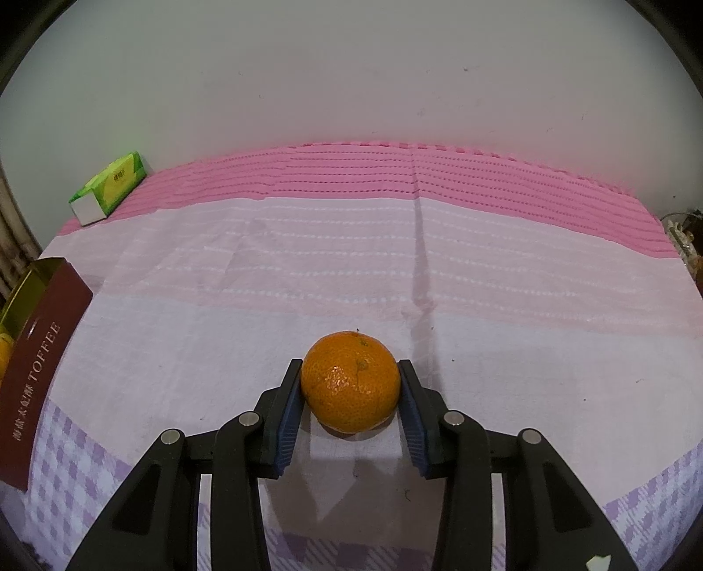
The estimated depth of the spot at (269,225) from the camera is 0.211 meters.
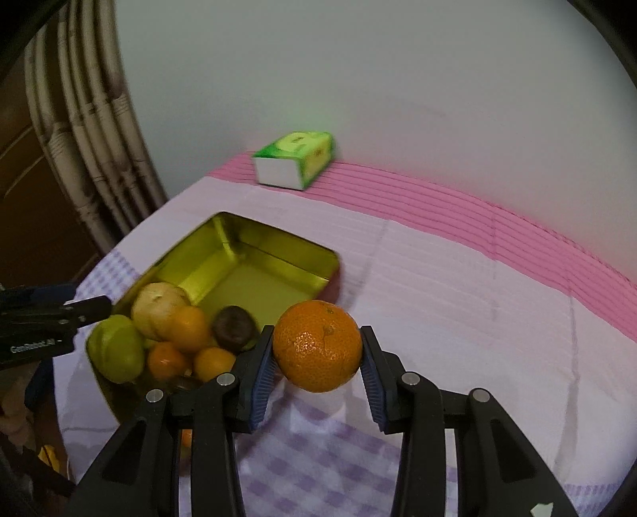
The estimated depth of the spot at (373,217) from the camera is 0.323 meters.
